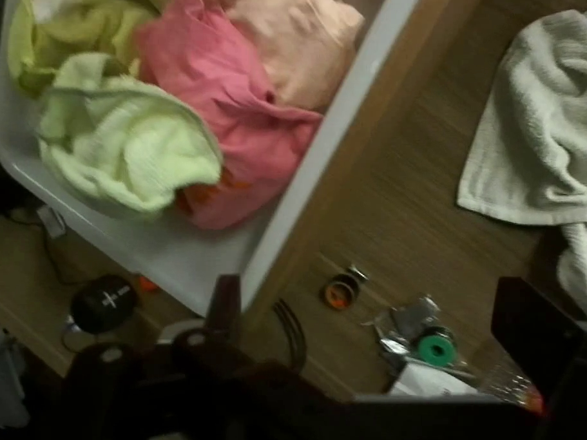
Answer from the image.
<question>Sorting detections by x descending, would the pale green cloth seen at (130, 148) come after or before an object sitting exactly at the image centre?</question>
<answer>after</answer>
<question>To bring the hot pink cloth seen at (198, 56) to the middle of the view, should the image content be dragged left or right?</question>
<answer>right</answer>
